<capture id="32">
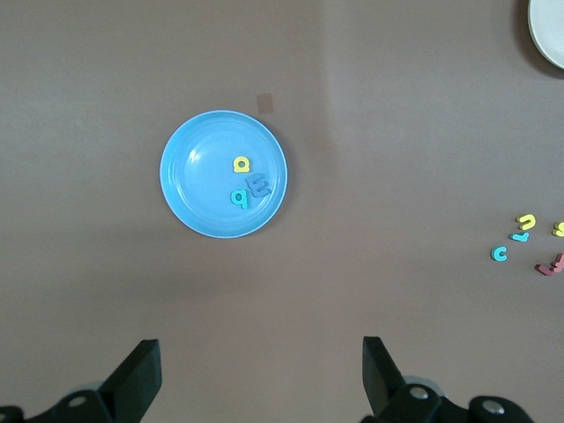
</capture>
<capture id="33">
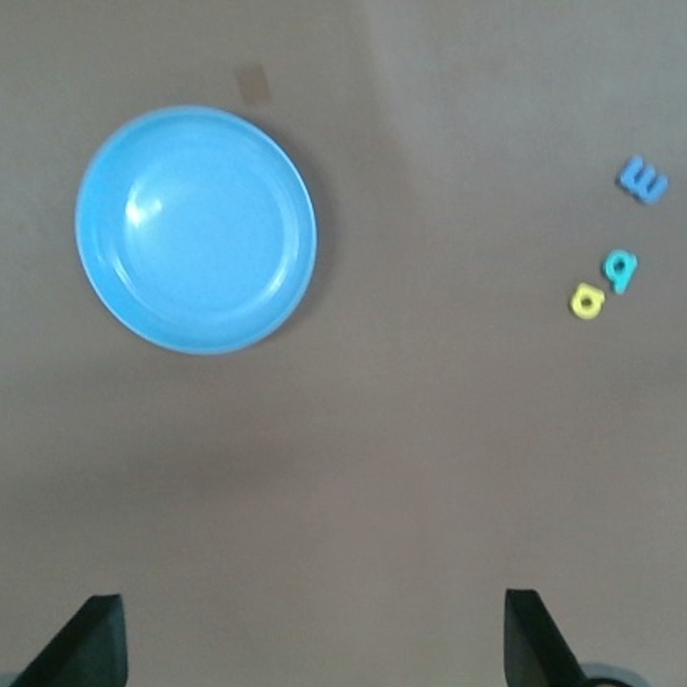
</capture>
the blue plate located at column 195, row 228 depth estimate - 21 inches.
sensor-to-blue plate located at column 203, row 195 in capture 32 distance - 22 inches.
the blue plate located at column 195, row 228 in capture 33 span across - 8 inches.
